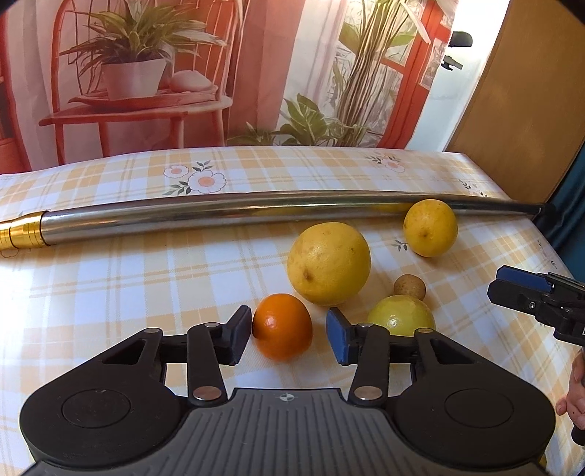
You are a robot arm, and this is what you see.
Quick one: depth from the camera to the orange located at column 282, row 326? 146mm
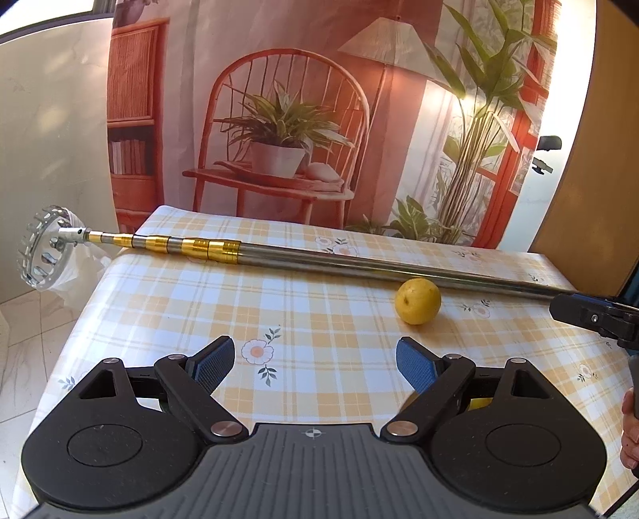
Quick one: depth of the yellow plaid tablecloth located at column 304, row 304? 350mm
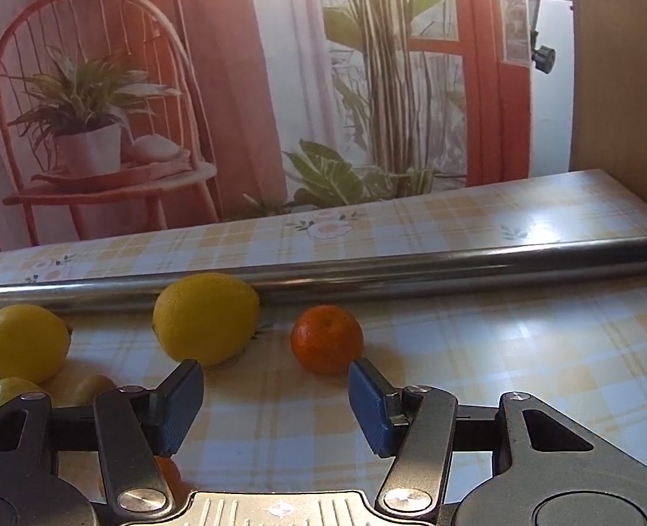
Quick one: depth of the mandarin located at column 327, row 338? 233mm
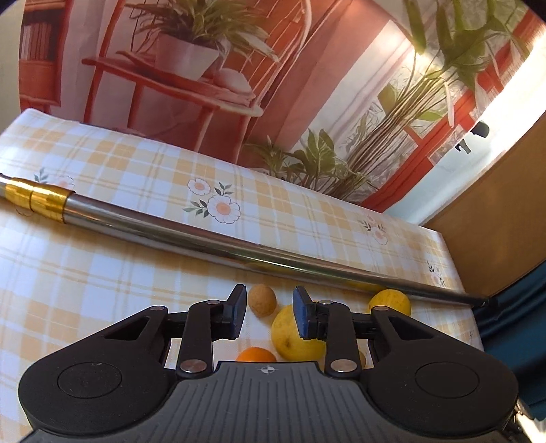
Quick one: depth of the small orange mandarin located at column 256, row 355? 174mm
